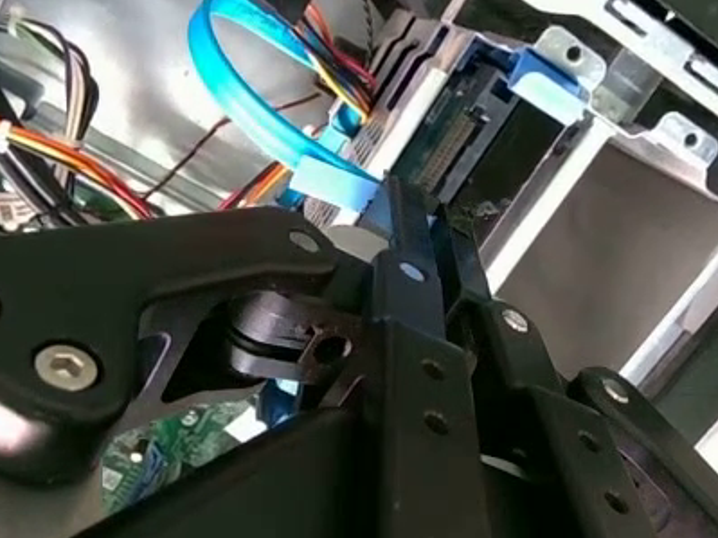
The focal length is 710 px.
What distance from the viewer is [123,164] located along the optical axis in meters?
0.315

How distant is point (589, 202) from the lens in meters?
0.275

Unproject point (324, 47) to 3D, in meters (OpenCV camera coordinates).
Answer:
(-0.009, -0.060, 0.193)

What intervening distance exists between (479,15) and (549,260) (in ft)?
0.452

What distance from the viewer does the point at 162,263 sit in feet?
0.304

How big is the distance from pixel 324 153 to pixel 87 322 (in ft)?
0.271

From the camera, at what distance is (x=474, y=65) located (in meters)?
0.166

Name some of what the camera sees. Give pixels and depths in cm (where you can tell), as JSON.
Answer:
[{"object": "looping blue cable", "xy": [216, 71]}, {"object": "disk", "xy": [470, 123], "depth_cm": 16.6}]

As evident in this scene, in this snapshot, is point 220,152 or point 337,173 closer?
point 337,173

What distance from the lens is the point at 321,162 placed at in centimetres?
14.9

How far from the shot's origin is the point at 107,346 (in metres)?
0.076

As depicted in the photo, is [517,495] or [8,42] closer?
[517,495]

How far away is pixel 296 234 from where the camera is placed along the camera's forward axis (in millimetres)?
115

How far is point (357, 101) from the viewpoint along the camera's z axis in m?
0.209

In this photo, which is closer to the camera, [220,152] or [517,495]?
[517,495]

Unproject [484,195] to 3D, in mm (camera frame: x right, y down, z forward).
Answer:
(31, -18, 174)

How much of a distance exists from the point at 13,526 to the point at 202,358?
46 mm

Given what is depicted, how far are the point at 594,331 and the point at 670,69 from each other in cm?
10.2
